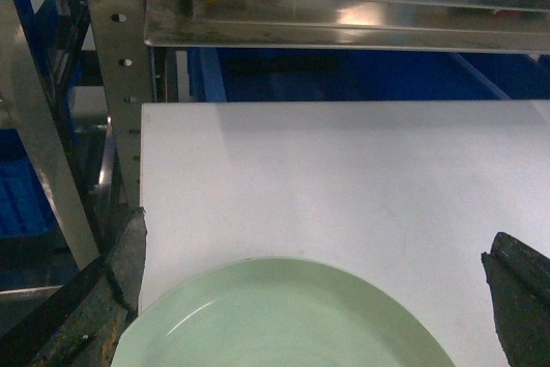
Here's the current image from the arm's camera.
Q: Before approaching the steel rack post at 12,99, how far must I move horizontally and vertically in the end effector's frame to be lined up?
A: The gripper should go 24.8 centimeters left and 7.3 centimeters down.
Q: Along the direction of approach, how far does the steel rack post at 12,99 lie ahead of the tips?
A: 28.2 centimeters forward.
